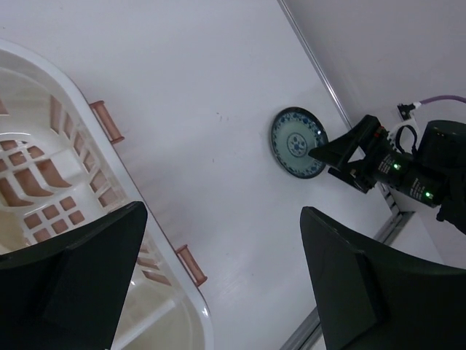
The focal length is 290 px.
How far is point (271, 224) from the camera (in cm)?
53.6
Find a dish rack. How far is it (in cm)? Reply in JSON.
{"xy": [63, 175], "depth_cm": 34.8}
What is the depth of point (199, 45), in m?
0.531
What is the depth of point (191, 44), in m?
0.524
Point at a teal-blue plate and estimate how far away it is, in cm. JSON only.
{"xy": [296, 133], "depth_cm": 59.7}
